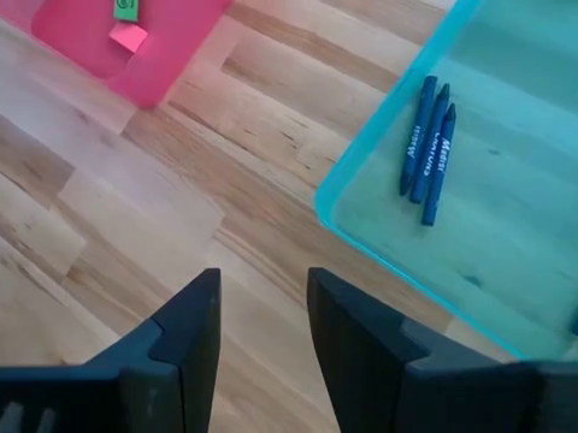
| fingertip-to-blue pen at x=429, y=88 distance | 24.1 cm |
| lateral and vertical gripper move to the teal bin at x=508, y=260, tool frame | right by 17.3 cm, then down by 6.1 cm |
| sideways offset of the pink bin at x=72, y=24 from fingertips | left by 16.2 cm |
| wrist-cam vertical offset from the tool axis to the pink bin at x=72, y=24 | up by 9.8 cm |
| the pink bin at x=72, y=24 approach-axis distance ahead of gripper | 31.1 cm |
